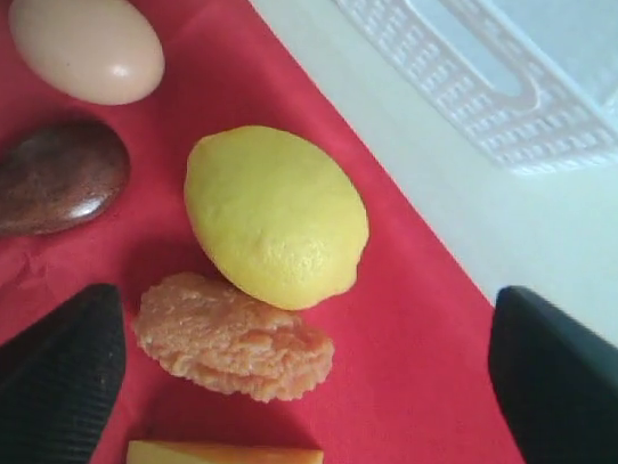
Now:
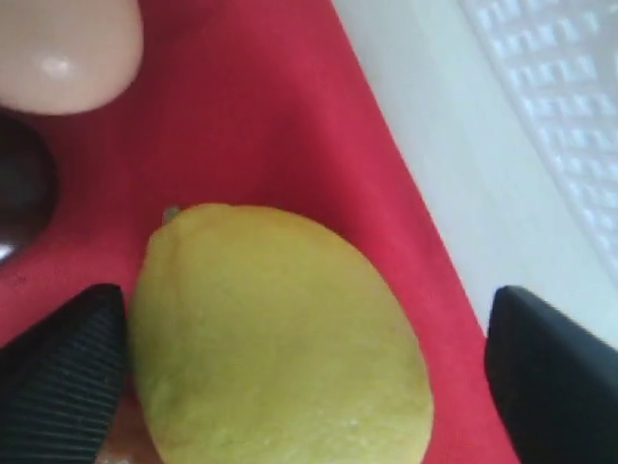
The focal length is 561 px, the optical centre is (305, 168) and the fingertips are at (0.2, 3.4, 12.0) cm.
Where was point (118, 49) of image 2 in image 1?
[151, 61]
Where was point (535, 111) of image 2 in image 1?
[400, 60]
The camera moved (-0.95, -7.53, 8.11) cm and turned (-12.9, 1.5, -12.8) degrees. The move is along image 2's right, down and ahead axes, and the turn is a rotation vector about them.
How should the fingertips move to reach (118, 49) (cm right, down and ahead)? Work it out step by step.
Match in image 1: (151, 61)
Lens distortion: small
With the camera's turn undone = (151, 61) rotated by (12.9, -1.5, 12.8) degrees = (167, -116)
Shift in y = -116 − 49 = -165 px
Pixels from centre = -116 − 168 = -284 px
Depth = (focal length × move down − pixels from centre × move ahead) ÷ shift = (561 × (-7.53) − (-284) × 8.11) ÷ (-165) = (-4224.33 − (-2303.24)) ÷ (-165) = -1921.09 ÷ (-165) = 11.6 cm
Right of the camera = (x − centre x) × depth ÷ focal length = (118 − 305) × 11.6 ÷ 561 = -3.9 cm
Down from the camera = (y − centre y) × depth ÷ focal length = (49 − 168) × 11.6 ÷ 561 = -2.5 cm
Offset = (right, down, depth) − fingertips = (-3.9, -2.5, 11.6) − (0.2, 3.4, 12.0) = (-4.1, -5.9, -0.4) cm
Would closing now pinch that exact spot? no
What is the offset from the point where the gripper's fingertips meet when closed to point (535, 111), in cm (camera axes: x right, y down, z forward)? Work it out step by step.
Match in image 1: (400, 60)
Lens distortion: small
With the camera's turn undone = (400, 60) rotated by (12.9, -1.5, 12.8) degrees = (428, -53)
Shift in y = -53 − 111 = -164 px
Pixels from centre = -53 − 168 = -221 px
Depth = (focal length × move down − pixels from centre × move ahead) ÷ shift = (561 × (-7.53) − (-221) × 8.11) ÷ (-164) = (-4224.33 − (-1792.31)) ÷ (-164) = -2432.02 ÷ (-164) = 14.8 cm
Right of the camera = (x − centre x) × depth ÷ focal length = (535 − 305) × 14.8 ÷ 561 = 6.1 cm
Down from the camera = (y − centre y) × depth ÷ focal length = (111 − 168) × 14.8 ÷ 561 = -1.5 cm
Offset = (right, down, depth) − fingertips = (6.1, -1.5, 14.8) − (0.2, 3.4, 12.0) = (5.9, -4.9, 2.8) cm
Would closing now pinch that exact spot? no
